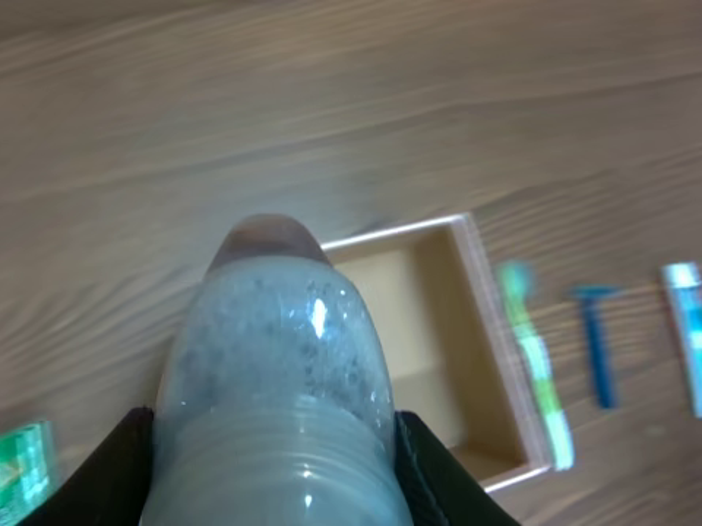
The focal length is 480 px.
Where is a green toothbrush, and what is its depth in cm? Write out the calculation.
Pixel: (512, 271)
Endpoints: (510, 262), (562, 469)
Apparent span = sqrt((562 - 510)^2 + (469 - 262)^2) = 213 px
Physical span ≈ 19.3 cm
Distance = focal length * physical span / apparent span = 480 * 19.3 / 213 = 43.5 cm
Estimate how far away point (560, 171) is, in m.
0.487
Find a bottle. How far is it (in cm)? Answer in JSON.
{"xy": [275, 418], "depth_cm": 7.6}
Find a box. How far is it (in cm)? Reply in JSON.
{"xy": [416, 265], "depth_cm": 44.5}
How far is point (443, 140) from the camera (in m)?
0.476
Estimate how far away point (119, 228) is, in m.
0.416
